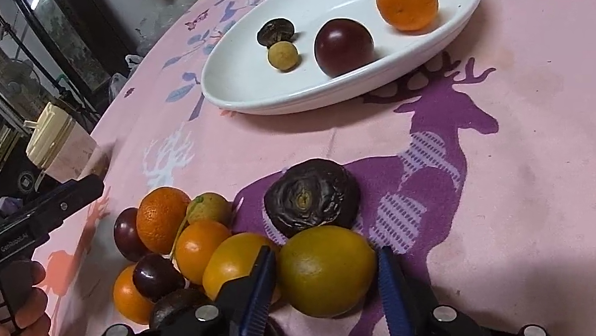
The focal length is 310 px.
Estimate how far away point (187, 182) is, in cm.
23.0
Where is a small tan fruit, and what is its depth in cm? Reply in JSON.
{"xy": [283, 55], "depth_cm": 23.3}
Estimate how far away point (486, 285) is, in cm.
10.5
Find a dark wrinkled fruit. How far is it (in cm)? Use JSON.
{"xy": [274, 31], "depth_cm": 25.9}
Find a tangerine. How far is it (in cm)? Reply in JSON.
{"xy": [407, 1], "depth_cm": 18.3}
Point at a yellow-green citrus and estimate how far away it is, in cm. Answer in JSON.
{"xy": [326, 272], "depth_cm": 11.0}
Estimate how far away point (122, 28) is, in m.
1.297
